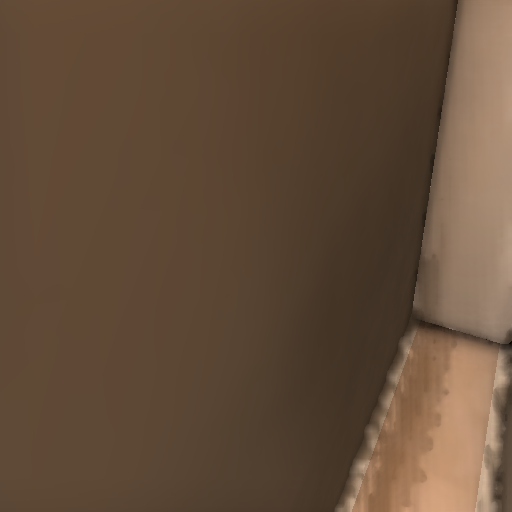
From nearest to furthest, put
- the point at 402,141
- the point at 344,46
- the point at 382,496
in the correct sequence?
the point at 344,46 < the point at 402,141 < the point at 382,496

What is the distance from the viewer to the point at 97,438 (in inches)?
2.89

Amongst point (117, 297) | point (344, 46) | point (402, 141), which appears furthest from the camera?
point (402, 141)

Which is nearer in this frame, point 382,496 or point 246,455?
point 246,455

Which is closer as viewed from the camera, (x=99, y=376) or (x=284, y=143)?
(x=99, y=376)

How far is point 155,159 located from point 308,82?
0.223 feet

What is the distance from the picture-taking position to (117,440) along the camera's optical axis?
0.257ft

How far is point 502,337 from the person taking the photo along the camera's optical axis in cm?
44.3

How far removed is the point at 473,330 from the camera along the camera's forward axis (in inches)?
18.13

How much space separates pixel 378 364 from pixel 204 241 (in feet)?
1.051

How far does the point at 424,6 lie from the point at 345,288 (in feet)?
0.562

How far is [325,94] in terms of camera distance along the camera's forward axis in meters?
0.126

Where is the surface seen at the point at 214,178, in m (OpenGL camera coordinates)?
(-0.010, 0.019, -0.086)

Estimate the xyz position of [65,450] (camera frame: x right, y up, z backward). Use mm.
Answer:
(-36, -37, -68)

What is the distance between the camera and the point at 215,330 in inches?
3.97

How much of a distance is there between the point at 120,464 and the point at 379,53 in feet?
0.604

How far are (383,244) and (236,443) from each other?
178 mm

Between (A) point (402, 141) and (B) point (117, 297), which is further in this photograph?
(A) point (402, 141)

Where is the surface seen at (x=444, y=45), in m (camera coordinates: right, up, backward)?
(0.149, 0.166, -0.280)

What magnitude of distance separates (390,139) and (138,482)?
20.5 cm

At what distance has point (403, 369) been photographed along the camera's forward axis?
451 mm

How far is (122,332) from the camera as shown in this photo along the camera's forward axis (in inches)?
2.87

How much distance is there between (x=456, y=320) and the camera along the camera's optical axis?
466mm
